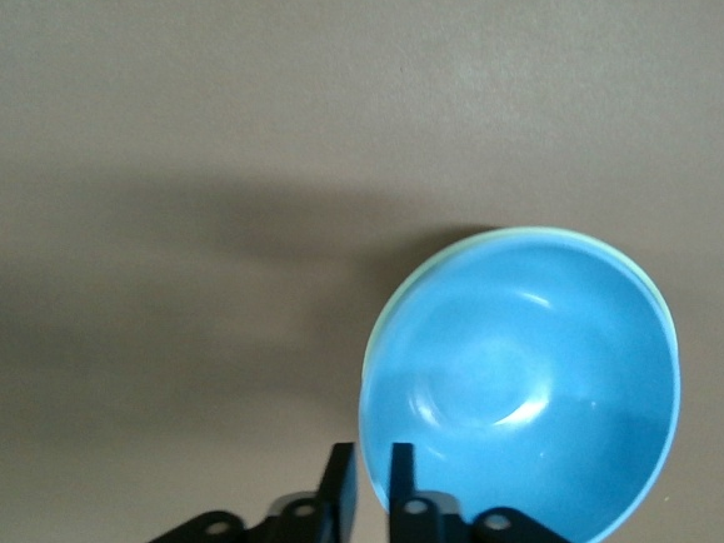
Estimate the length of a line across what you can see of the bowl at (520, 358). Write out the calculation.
Physical size ~ 12.7 cm
Opposite edges: (368, 346), (678, 410)
Size in pixels = sqrt((678 - 368)**2 + (410 - 346)**2) = 317 px
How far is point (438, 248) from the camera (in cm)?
24.4
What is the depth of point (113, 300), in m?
0.247
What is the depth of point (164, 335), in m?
0.254
